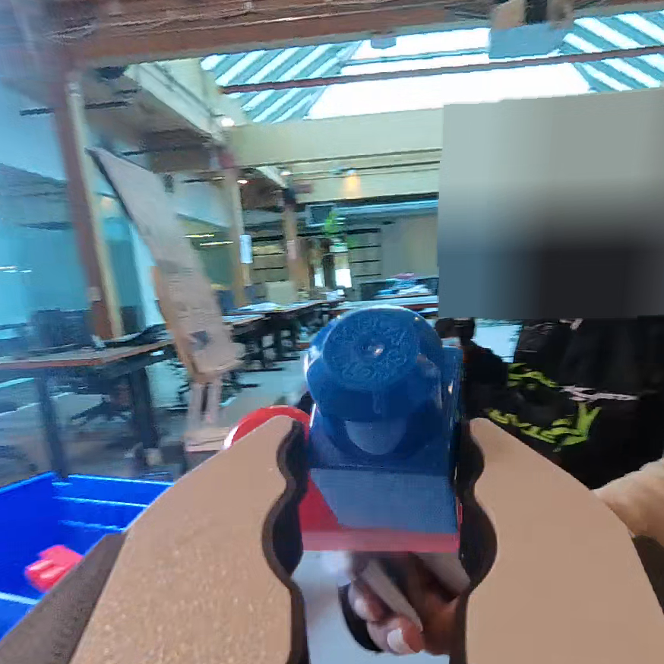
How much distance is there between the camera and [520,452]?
0.11 m

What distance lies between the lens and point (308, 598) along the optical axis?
520mm

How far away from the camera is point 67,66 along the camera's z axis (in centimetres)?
562.5

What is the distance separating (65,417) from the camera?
5.04 meters

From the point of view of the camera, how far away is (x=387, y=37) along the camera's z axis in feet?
17.59

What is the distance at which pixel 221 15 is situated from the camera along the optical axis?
538.1 centimetres
